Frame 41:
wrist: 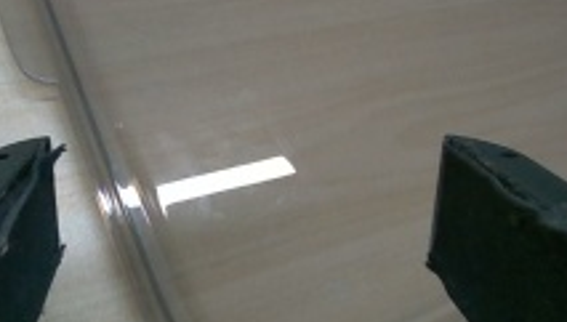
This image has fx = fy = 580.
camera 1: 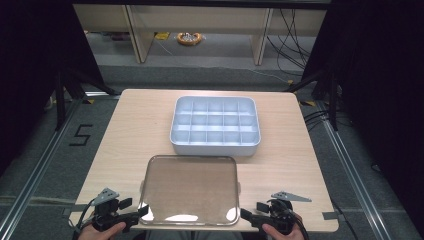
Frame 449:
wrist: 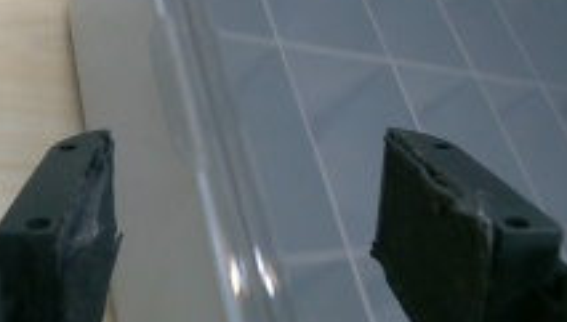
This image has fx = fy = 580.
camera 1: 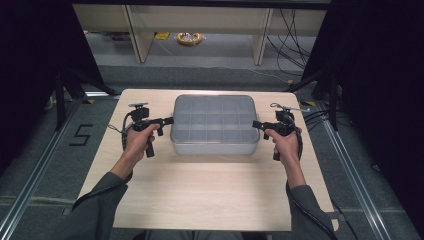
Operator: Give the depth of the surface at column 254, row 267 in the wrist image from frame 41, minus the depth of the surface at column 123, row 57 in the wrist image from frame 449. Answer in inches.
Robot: -1.6 inches.
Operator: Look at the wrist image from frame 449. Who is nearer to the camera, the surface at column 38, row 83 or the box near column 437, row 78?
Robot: The surface at column 38, row 83.
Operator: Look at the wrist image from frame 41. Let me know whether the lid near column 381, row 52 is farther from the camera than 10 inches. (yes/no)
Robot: No.
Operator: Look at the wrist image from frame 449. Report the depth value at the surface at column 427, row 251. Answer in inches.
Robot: 3.6 inches.
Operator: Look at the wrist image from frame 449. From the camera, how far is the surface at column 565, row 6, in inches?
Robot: 14.2 inches.
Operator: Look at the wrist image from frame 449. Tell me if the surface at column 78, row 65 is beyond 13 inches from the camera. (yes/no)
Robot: No.
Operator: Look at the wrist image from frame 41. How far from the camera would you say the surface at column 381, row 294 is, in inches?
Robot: 6.3 inches.
